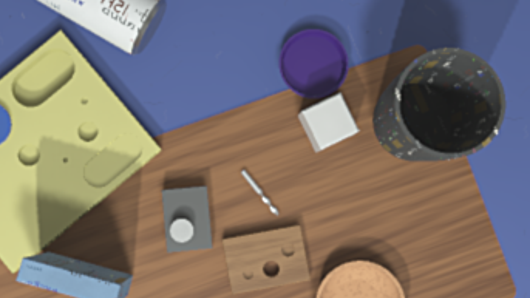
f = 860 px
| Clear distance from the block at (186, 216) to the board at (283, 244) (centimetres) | 1.0 |
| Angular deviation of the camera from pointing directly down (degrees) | 6 |
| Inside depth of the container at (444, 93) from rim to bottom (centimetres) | 13.4 |
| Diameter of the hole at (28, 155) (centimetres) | 2.3 |
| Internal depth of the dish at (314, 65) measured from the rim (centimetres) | 1.0 |
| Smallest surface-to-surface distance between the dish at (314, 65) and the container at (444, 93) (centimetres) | 4.0 |
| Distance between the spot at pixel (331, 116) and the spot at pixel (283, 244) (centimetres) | 13.9 |
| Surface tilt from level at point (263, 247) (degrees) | 0 |
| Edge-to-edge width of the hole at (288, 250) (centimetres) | 1.4 |
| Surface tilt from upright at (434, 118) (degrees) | 90 |
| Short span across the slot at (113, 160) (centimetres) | 3.1 |
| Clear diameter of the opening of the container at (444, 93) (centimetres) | 9.0 |
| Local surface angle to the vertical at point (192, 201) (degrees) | 90 |
